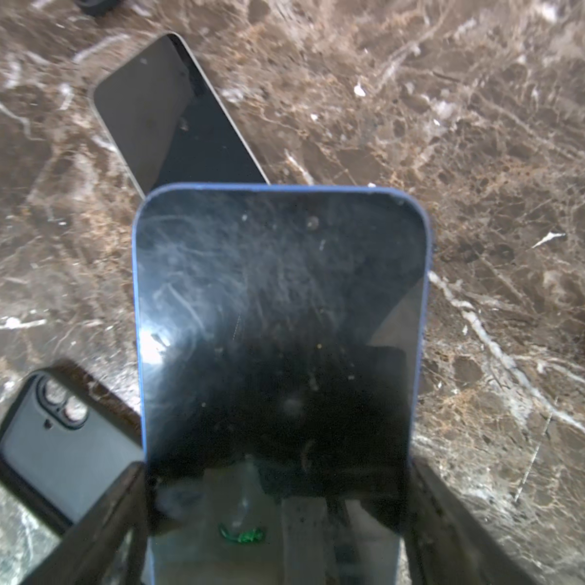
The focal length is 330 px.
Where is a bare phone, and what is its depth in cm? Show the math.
Position in the image: (63, 445)
Endpoints: (18, 498), (98, 402)
Apparent size = √((98 - 18)² + (498 - 402)²) = 125 px
True size ≈ 7.8 cm
Distance = focal length · true size / apparent size = 330 · 7.8 / 125 = 20.6 cm
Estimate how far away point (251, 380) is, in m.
0.081
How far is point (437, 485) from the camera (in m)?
0.079
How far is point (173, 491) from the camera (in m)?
0.086
